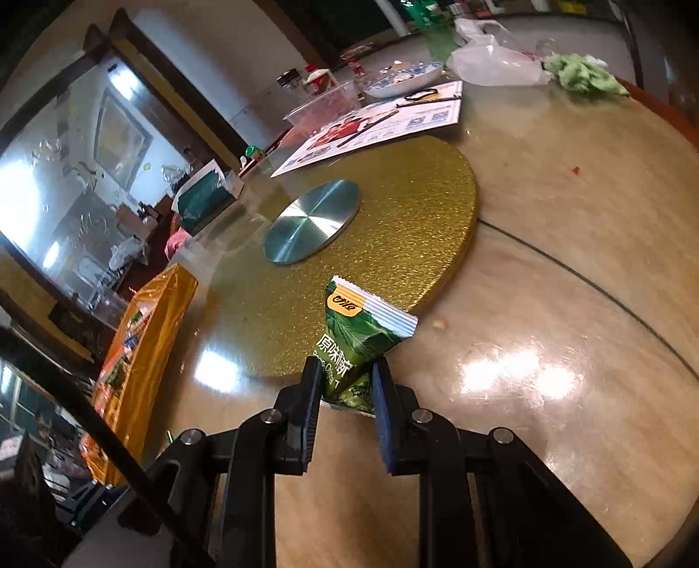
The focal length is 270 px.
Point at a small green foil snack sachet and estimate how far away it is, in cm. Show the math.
Pixel: (360, 345)
Endpoints: (324, 395), (376, 297)
Size in the image = sqrt((376 - 324)^2 + (395 - 297)^2) = 111 px
Real size: about 4.8 cm
Depth = focal length * real size / size in the image = 270 * 4.8 / 111 = 11.7 cm
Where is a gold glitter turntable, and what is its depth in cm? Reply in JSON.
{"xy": [392, 227], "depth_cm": 19.3}
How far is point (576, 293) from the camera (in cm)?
10.9
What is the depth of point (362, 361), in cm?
11.0
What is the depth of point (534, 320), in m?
0.118
